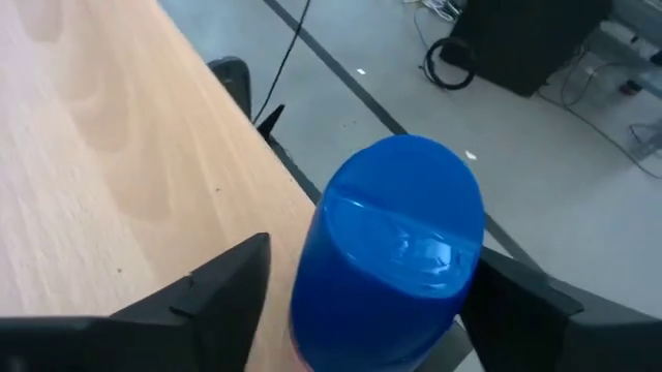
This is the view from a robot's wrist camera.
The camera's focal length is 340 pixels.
Estimate the left/right move needed to align the gripper with the blue-topped bottle at (398, 233). Answer in cm.

0.6 cm to the right

If I'm looking through this camera, how far away is the blue-topped bottle at (398, 233) in cm?

7.9 cm

In the tool frame, what's the up-or-down component of the offset to the blue-topped bottle at (398, 233) from the tool axis in cm?

1.8 cm up

